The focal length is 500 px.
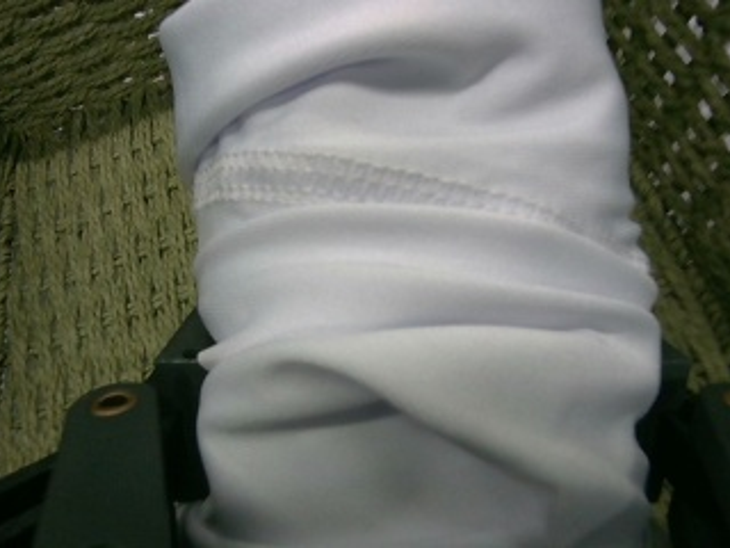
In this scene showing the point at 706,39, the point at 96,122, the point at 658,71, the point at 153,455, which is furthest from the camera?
the point at 96,122

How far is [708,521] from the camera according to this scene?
6.5 centimetres

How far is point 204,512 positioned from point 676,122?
6.21 inches

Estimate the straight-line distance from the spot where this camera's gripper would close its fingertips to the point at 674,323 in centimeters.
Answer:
9.3

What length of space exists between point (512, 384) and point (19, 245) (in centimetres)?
22.9

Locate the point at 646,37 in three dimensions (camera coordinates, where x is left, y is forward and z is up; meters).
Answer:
(-0.085, 0.150, 0.071)

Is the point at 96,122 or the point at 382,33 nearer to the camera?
the point at 382,33

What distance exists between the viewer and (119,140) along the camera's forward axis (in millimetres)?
223

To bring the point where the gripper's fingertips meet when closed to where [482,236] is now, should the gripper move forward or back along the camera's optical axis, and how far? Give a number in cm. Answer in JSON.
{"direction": "back", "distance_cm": 4.9}

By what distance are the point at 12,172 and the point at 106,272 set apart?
79 millimetres

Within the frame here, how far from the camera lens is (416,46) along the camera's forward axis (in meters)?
0.06

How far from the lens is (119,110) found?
0.751 feet

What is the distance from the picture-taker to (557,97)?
0.07 m

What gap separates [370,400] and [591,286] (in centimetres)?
3.4

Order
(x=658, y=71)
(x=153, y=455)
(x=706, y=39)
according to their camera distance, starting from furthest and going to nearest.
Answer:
(x=658, y=71) > (x=706, y=39) > (x=153, y=455)

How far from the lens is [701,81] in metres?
0.13

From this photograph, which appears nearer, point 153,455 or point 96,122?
point 153,455

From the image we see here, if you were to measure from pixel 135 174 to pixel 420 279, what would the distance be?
19.1 cm

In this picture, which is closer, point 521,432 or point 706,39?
point 521,432

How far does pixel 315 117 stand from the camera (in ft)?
0.22

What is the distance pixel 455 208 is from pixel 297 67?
0.03m

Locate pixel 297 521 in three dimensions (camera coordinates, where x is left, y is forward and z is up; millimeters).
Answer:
(9, 65, -33)

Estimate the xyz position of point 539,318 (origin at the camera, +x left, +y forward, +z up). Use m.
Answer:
(-0.023, 0.065, -0.006)

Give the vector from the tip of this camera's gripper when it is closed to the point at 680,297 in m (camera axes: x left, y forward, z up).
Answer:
(-0.089, 0.039, 0.000)

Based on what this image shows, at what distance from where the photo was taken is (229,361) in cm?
6.6

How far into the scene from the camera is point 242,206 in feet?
0.23

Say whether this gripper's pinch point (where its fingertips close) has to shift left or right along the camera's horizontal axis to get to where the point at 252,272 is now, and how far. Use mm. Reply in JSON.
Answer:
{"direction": "left", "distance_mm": 23}
